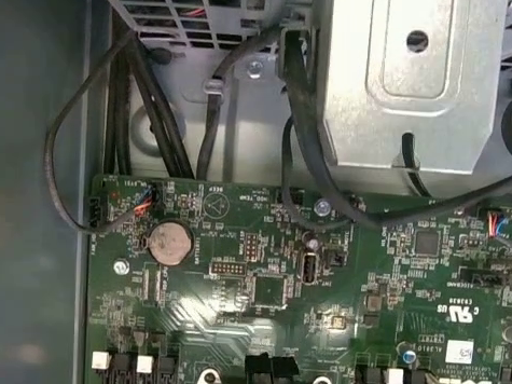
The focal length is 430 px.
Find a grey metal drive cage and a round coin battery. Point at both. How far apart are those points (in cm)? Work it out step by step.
Grey metal drive cage: pixel (407, 65), depth ≈ 11.9 cm
Round coin battery: pixel (169, 240), depth ≈ 20.2 cm
Difference in the image plane ≈ 9.8 cm
Depth difference = 20.2 - 11.9 = 8.3 cm
Total distance = √(difference in the image plane² + depth difference²) = √(9.8² + 8.3²) = 12.8 cm
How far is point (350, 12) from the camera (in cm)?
11.8
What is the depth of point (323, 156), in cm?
13.6
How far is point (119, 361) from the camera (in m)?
0.20
